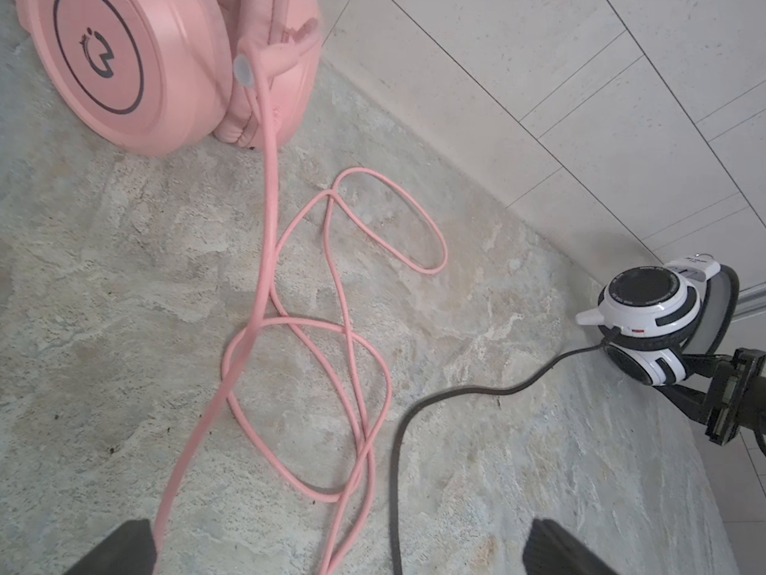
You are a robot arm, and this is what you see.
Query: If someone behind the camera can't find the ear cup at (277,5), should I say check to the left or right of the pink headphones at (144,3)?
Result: right
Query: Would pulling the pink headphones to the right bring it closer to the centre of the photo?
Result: yes
